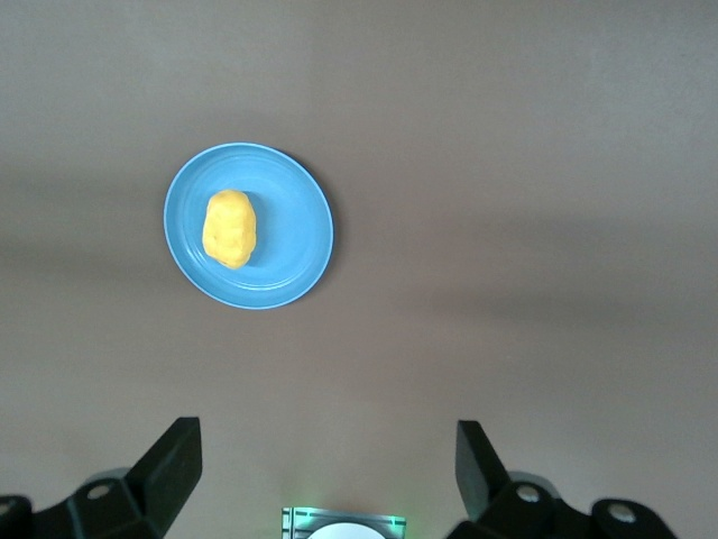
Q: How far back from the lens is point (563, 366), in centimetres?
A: 56.9 cm
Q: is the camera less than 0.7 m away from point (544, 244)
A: Yes
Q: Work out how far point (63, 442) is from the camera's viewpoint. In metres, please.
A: 0.653 m
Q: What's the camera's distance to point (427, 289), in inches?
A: 21.3 in
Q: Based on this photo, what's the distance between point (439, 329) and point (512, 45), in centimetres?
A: 33.4 cm
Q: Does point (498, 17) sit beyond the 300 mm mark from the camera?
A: Yes
